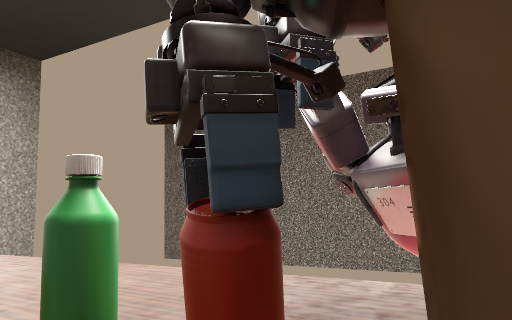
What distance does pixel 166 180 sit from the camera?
7454 mm

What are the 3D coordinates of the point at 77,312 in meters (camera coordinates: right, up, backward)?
(-0.130, -0.111, -0.271)

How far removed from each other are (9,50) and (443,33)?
5.542m

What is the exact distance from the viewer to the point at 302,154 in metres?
6.133

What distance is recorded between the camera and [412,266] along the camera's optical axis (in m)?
5.210

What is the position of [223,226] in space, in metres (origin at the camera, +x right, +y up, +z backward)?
(-0.017, -0.035, -0.196)

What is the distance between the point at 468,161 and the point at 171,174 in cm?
751.2

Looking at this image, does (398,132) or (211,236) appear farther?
(398,132)

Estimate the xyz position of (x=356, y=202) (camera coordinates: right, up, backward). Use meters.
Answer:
(1.524, -0.645, -5.651)

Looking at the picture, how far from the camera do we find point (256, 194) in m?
0.193

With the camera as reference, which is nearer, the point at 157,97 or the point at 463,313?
the point at 463,313

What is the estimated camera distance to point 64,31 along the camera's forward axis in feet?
13.443

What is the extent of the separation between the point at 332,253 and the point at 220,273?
5854mm

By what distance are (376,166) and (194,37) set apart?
69.9 centimetres

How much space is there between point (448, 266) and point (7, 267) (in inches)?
34.73

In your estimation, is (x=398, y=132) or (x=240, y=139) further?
(x=398, y=132)

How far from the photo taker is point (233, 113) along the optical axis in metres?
0.197

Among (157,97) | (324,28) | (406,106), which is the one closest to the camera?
(406,106)

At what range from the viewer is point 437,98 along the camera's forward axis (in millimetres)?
120

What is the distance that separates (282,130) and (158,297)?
233.48 inches

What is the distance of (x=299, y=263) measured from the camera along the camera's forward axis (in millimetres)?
5991

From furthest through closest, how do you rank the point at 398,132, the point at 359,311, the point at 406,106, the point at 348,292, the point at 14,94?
the point at 14,94 > the point at 398,132 > the point at 348,292 > the point at 359,311 > the point at 406,106

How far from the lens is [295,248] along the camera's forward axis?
238.01 inches
